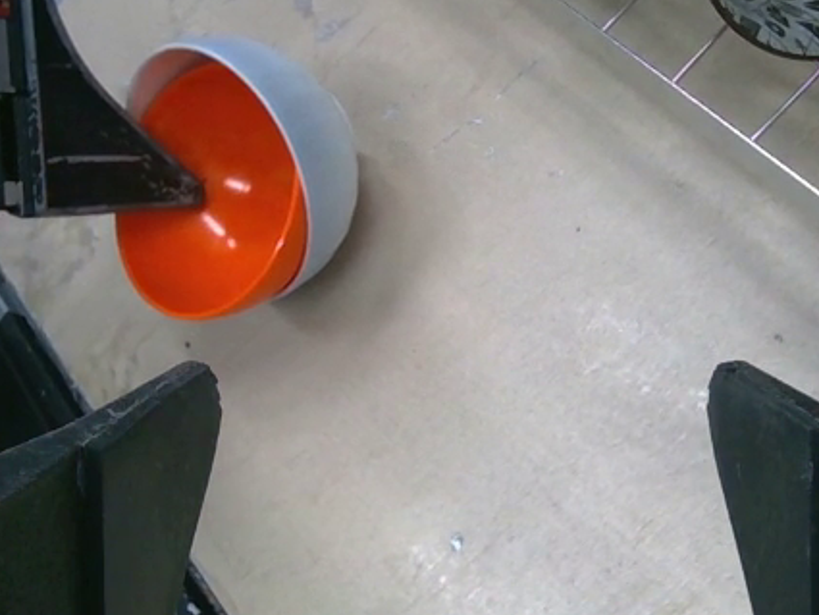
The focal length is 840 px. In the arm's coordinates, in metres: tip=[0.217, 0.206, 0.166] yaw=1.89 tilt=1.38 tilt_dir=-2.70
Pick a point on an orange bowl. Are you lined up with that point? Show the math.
Orange bowl: pixel (218, 191)
Where the gripper would land, going straight down: (728, 517)
Offset right in the image ≈ -0.210 m
Offset up in the image ≈ 0.167 m
Image right, in the arm's axes = (cos(yaw), sin(yaw)) = (cos(1.89), sin(1.89)) = (-0.314, 0.949)
Image up, in the arm's axes = (-sin(yaw), cos(yaw)) = (-0.949, -0.314)
Move = offset right · image right + offset up · image up = -0.210 · (-0.314, 0.949) + 0.167 · (-0.949, -0.314) = (-0.093, -0.252) m
New position = tip + move = (0.217, 0.206) + (-0.093, -0.252) = (0.124, -0.046) m
Length of the move = √((-0.093)² + (-0.252)²) = 0.269 m
Lined up (within 0.02 m)? 0.269 ≥ 0.02, so no
